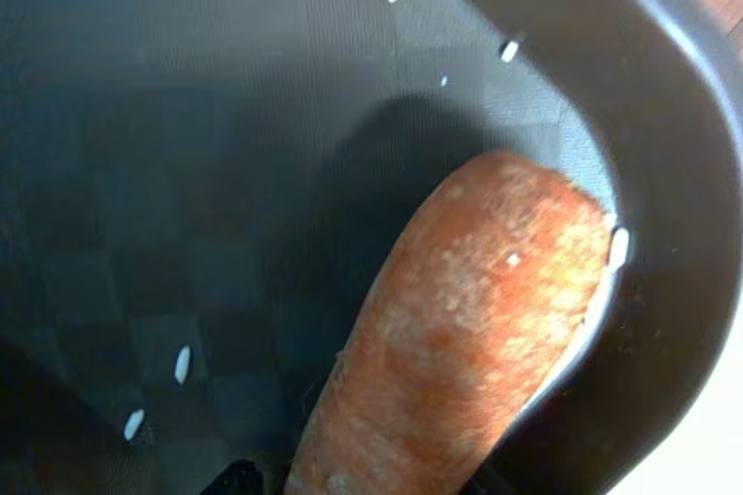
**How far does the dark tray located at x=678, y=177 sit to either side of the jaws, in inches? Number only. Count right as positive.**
1.9

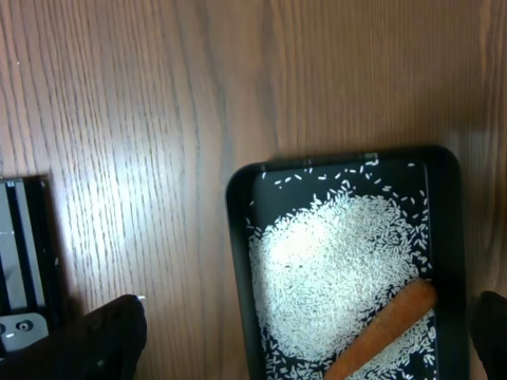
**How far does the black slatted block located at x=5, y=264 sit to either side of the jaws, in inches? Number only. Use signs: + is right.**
-9.1

